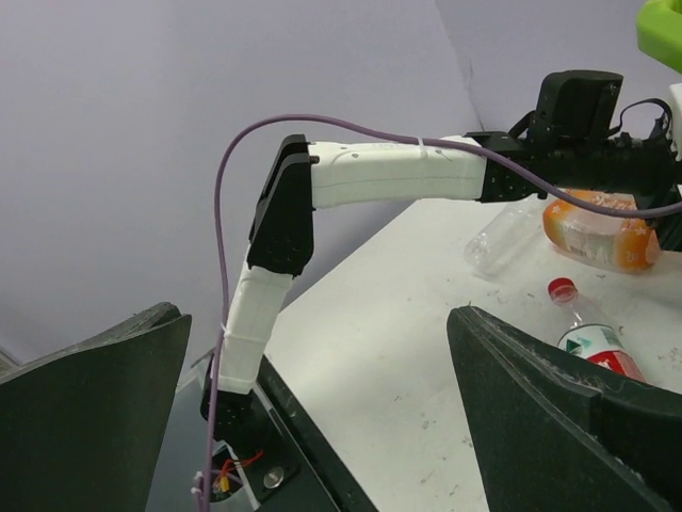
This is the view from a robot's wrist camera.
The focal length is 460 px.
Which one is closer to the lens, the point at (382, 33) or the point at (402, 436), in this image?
The point at (402, 436)
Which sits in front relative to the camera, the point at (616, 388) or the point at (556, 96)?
The point at (616, 388)
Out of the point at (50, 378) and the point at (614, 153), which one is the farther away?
The point at (614, 153)
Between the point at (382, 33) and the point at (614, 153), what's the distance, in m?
0.575 meters
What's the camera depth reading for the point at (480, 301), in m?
0.702 meters
